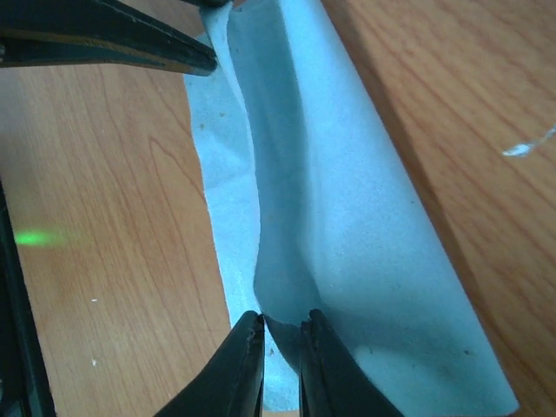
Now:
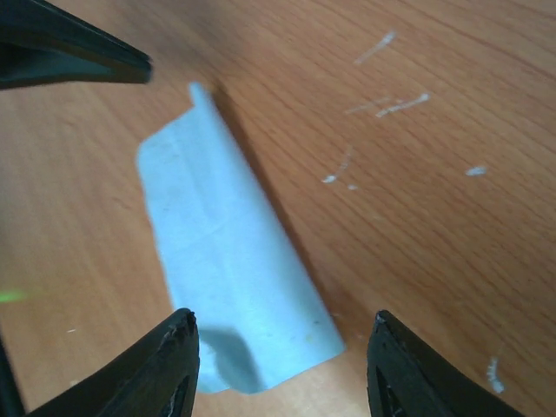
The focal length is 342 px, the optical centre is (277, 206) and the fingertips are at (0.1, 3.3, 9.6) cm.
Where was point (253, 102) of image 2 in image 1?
[379, 1]
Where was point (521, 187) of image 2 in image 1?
out of view
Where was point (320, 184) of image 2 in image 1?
[496, 158]
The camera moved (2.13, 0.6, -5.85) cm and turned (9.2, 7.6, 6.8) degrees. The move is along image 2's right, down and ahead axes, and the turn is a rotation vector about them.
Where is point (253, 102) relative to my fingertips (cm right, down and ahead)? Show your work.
In image 1: (379, 1)
Lens distortion: small
With the camera's turn undone = (379, 1) rotated by (-9.2, -7.6, -6.8) degrees = (306, 67)
Shift in x = 306 − 253 = 53 px
Pixels from centre = 306 − 277 = 29 px
Depth = (focal length × move right − pixels from centre × move ahead) ÷ shift = (342 × 2.13 − 29 × (-5.85)) ÷ 53 = (728.46 − (-169.65)) ÷ 53 = 898.11 ÷ 53 = 16.9 cm
Right of the camera = (x − centre x) × depth ÷ focal length = (253 − 277) × 16.9 ÷ 342 = -1.2 cm
Down from the camera = (y − centre y) × depth ÷ focal length = (102 − 206) × 16.9 ÷ 342 = -5.1 cm
Offset = (right, down, depth) − fingertips = (-1.2, -5.1, 16.9) − (0.1, 3.3, 9.6) = (-1.3, -8.4, 7.3) cm
Between the fingers? no
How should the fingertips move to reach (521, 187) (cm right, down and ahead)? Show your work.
In image 1: out of view, so can't triangulate
Estimated depth ≈ 11.4 cm
Right of the camera ≈ 8.3 cm
Down from the camera ≈ -0.7 cm
Offset = (right, down, depth) − fingertips = (8.3, -0.7, 11.4) − (0.1, 3.3, 9.6) = (8.2, -4.0, 1.8) cm
Between the fingers? no
